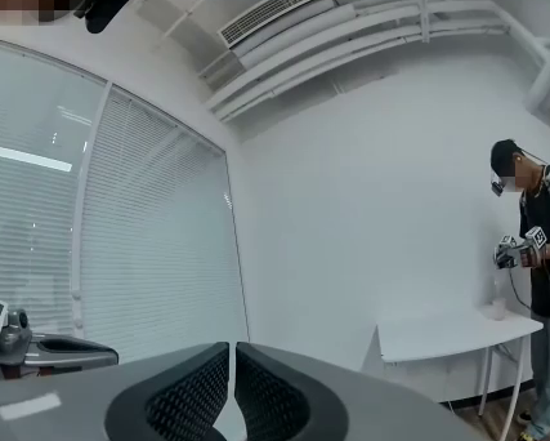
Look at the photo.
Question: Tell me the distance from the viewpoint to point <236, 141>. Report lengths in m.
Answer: It's roughly 1.759 m from the lens.

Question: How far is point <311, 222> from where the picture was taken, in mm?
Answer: 1377 mm.

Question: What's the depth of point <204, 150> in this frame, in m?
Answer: It's 1.319 m away.

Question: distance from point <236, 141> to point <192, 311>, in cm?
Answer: roughly 151.9 cm

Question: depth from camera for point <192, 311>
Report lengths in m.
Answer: Around 0.846 m.

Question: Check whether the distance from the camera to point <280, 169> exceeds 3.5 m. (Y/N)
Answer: N

